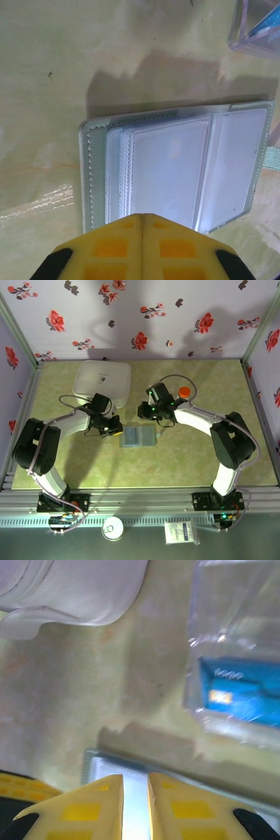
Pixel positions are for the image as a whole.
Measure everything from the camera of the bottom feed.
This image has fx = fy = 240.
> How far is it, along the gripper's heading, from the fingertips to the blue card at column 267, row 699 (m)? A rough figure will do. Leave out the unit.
0.03
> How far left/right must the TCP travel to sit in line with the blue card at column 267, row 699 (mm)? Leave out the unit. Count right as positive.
62
